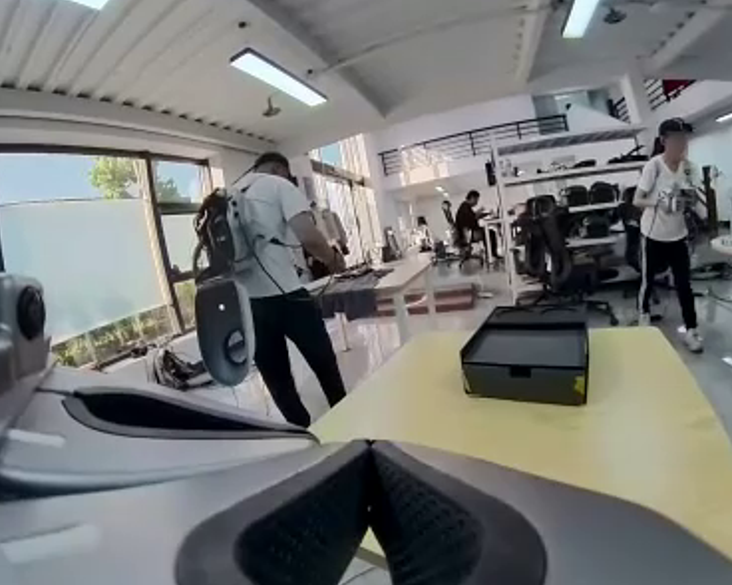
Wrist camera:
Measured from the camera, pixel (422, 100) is 5.81 meters away.
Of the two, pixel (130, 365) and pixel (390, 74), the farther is pixel (390, 74).
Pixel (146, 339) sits 4.70 meters from the camera.
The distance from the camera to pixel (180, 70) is 3.36 meters.
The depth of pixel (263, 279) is 2.15 meters.
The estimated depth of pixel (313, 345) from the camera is 2.31 meters.
